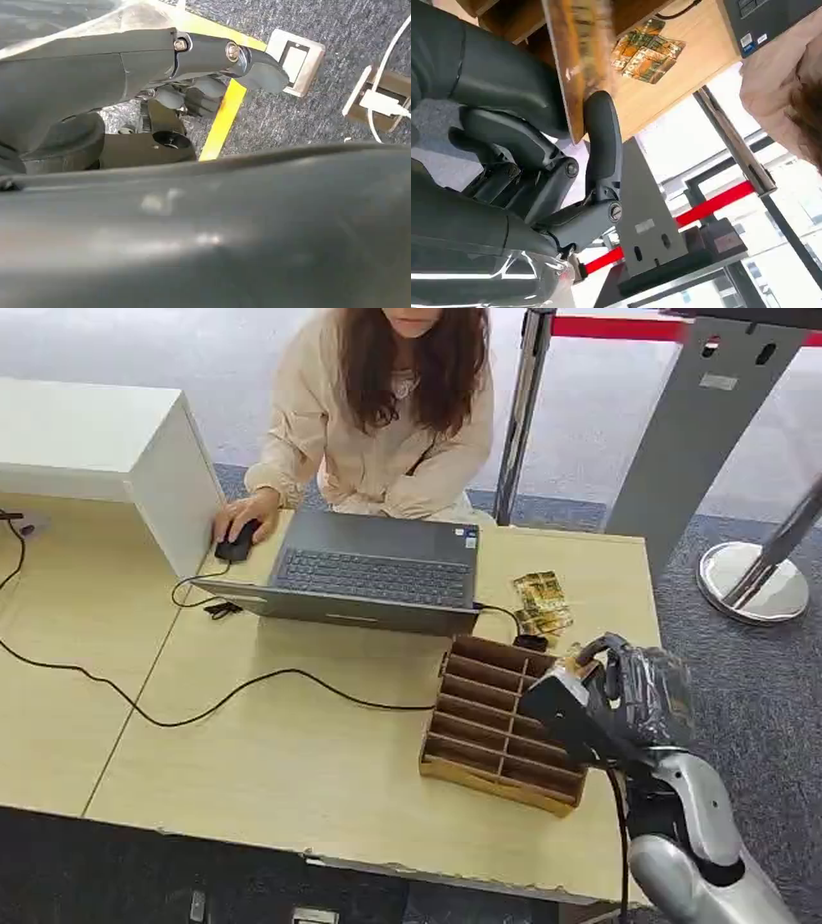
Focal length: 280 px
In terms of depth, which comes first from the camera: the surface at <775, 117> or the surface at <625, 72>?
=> The surface at <625, 72> is closer to the camera.
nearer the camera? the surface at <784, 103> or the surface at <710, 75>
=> The surface at <710, 75> sits closer.
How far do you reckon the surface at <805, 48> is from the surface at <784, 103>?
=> That's roughly 0.131 m.
